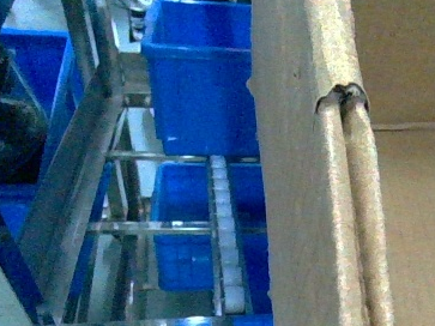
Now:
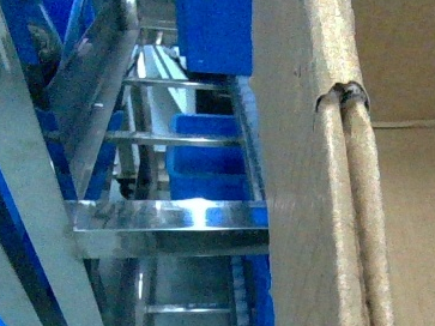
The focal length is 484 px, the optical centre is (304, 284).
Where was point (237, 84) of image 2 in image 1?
[212, 165]
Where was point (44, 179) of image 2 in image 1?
out of view
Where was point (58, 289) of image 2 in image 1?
out of view
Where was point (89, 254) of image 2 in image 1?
out of view
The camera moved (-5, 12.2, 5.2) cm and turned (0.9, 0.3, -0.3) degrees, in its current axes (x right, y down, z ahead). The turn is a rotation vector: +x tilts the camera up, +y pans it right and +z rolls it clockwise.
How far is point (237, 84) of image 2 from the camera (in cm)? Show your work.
In image 1: (212, 165)
Lens distortion: small
With the camera's turn undone = (212, 165) rotated by (-0.9, -0.3, 0.3) degrees = (210, 172)
Parallax in y = 172 − 84 = 88 px
Pixels from centre = 172 − 284 = -112 px
Depth = (focal length × move down − pixels from centre × move ahead) ÷ parallax = (484 × 12.2 − (-112) × 5.2) ÷ 88 = (5904.8 − (-582.4)) ÷ 88 = 6487.2 ÷ 88 = 73.7 cm
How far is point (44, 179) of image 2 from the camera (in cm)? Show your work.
In image 1: out of view, so can't triangulate
Depth by eye ≈ 36.4 cm
